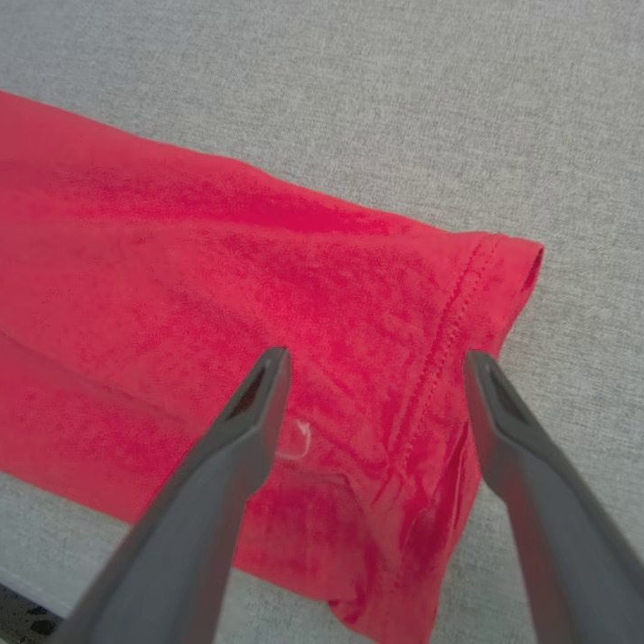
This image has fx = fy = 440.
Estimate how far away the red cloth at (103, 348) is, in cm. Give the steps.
Physical size ≈ 14.1 cm
Opposite edges: (59, 495), (165, 145)
Apparent size = sqrt((165 - 59)^2 + (495 - 145)^2) = 366 px
Distance = focal length * physical size / apparent size = 440 * 14.1 / 366 = 17.0 cm
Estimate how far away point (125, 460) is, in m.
0.16
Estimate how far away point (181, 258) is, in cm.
15.7
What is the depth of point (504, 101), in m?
0.18
